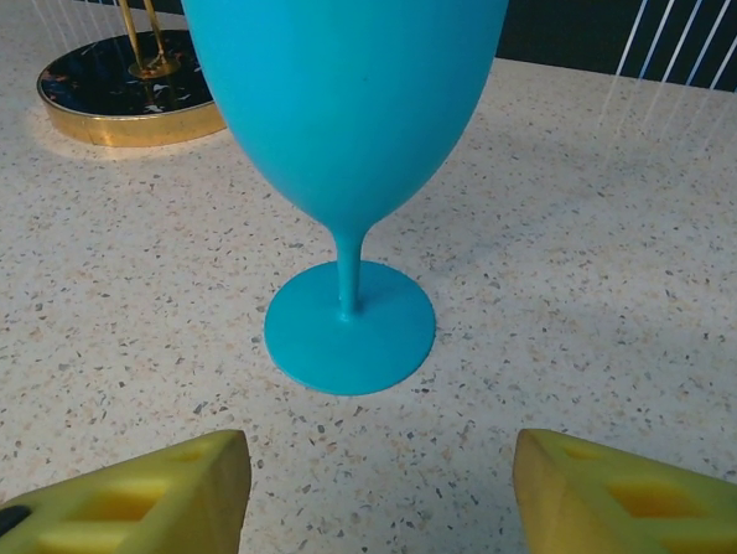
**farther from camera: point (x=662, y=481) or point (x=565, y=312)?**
Point (x=565, y=312), I'd say.

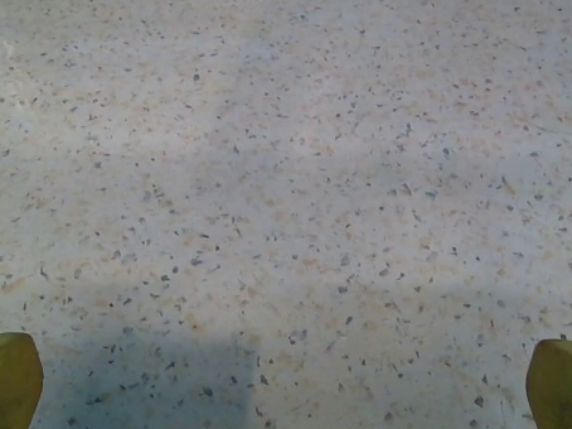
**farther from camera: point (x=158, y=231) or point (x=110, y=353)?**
Point (x=158, y=231), I'd say.

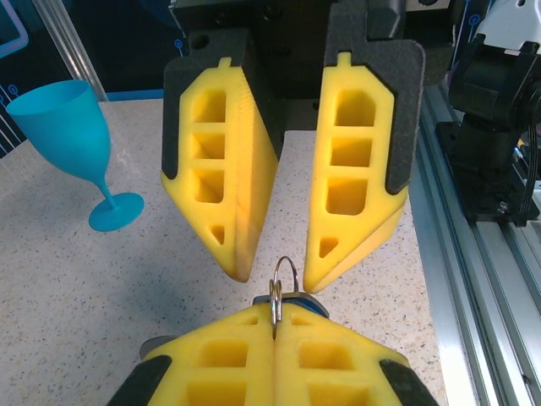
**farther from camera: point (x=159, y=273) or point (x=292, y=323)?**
Point (x=159, y=273), I'd say.

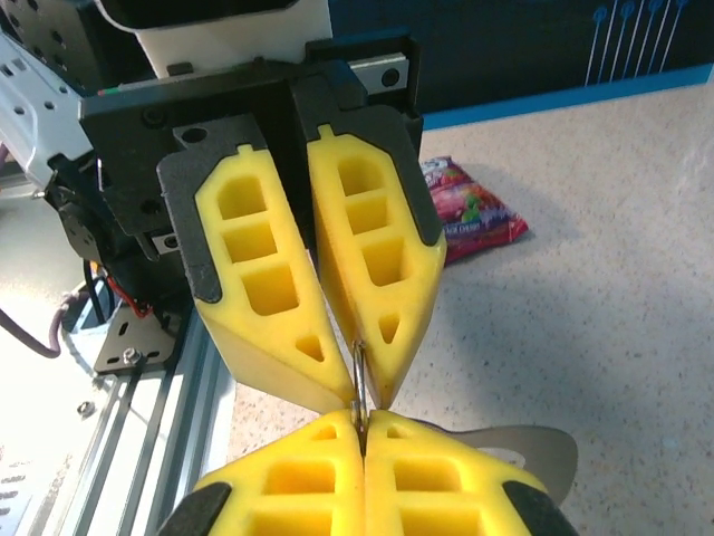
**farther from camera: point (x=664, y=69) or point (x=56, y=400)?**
Point (x=664, y=69), I'd say.

